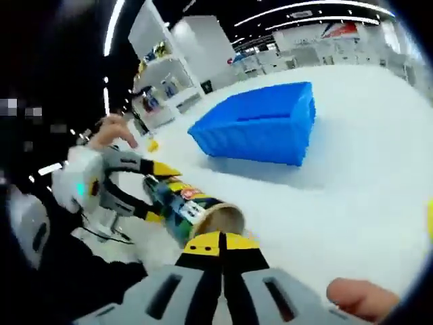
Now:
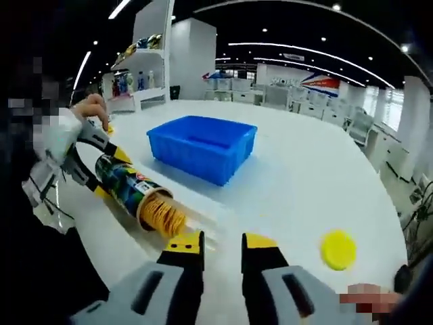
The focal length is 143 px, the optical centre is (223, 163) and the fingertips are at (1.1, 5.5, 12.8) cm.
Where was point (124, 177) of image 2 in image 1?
[170, 198]
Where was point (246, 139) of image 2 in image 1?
[306, 99]
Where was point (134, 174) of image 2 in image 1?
[180, 191]
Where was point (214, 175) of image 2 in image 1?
[286, 153]
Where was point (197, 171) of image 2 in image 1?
[261, 155]
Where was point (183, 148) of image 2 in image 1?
[235, 133]
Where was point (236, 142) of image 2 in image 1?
[295, 106]
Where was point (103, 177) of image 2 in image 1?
[153, 199]
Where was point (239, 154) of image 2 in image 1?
[304, 119]
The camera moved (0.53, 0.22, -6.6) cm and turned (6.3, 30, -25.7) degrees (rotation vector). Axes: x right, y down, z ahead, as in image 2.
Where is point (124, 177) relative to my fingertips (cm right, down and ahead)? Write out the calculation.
Match in image 1: (170, 198)
Lens distortion: too large to triangulate
Depth ≈ 17.3 cm
Right of the camera ≈ -14.5 cm
Down from the camera ≈ 2.2 cm
Offset = (right, down, depth) - fingertips = (-14.5, 2.2, 17.3) - (1.1, 5.5, 12.8) = (-15.6, -3.3, 4.5) cm
If I closed now, would that point be between the fingertips? no
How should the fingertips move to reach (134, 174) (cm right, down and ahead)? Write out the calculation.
Match in image 1: (180, 191)
Lens distortion: too large to triangulate
Depth ≈ 18.4 cm
Right of the camera ≈ -13.3 cm
Down from the camera ≈ 1.7 cm
Offset = (right, down, depth) - fingertips = (-13.3, 1.7, 18.4) - (1.1, 5.5, 12.8) = (-14.4, -3.8, 5.6) cm
If I closed now, would that point be between the fingertips? no
